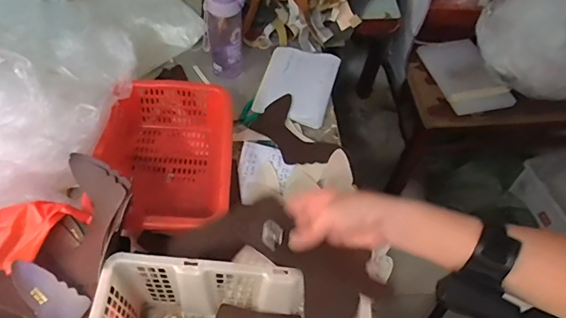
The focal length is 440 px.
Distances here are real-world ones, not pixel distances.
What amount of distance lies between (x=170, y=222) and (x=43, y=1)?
0.55m

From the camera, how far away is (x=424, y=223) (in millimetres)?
456

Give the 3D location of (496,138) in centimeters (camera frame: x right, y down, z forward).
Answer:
(65.0, -5.9, 141.6)

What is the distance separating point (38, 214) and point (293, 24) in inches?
28.60

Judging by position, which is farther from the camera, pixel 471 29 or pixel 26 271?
pixel 471 29

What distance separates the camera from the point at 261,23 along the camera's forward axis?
1.08 metres

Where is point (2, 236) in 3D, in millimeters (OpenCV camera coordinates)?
(-416, 115, 607)

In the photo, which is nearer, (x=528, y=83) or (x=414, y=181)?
(x=528, y=83)

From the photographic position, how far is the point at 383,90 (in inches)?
72.27

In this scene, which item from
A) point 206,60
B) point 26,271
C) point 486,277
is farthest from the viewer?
point 206,60

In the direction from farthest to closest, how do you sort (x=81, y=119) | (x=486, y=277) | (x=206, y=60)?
(x=206, y=60), (x=81, y=119), (x=486, y=277)

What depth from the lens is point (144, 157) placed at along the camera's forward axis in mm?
847

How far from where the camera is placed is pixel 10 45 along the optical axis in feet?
2.34

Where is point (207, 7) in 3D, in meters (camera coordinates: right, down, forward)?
(-0.154, -0.305, 0.888)

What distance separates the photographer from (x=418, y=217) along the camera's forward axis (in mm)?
455

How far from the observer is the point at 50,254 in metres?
0.66

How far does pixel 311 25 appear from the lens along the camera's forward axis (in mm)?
1086

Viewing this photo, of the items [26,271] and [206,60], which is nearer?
[26,271]

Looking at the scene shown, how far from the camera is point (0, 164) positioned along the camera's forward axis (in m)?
0.60

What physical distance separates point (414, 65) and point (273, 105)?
0.65m

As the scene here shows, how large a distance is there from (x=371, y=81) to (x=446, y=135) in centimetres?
49.3

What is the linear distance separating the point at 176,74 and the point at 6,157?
46.3 cm

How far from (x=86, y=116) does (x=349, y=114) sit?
129.3cm
